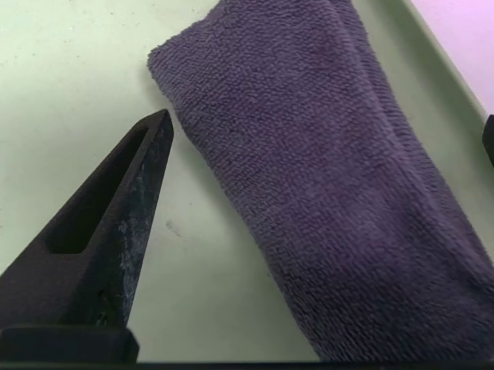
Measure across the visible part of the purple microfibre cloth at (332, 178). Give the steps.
Real size: about 5.1 cm
Endpoints: (247, 225), (414, 135)
Size in the image = sqrt((414 - 247)^2 + (225 - 135)^2) = 190 px
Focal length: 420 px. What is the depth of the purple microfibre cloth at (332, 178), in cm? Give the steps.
Distance from the camera = focal length * real size / size in the image = 420 * 5.1 / 190 = 11.3 cm
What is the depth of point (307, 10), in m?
0.107
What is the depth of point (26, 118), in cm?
14.7
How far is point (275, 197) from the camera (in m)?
0.106
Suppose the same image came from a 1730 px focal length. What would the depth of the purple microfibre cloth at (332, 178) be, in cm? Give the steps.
Distance from the camera = focal length * real size / size in the image = 1730 * 5.1 / 190 = 46.4 cm
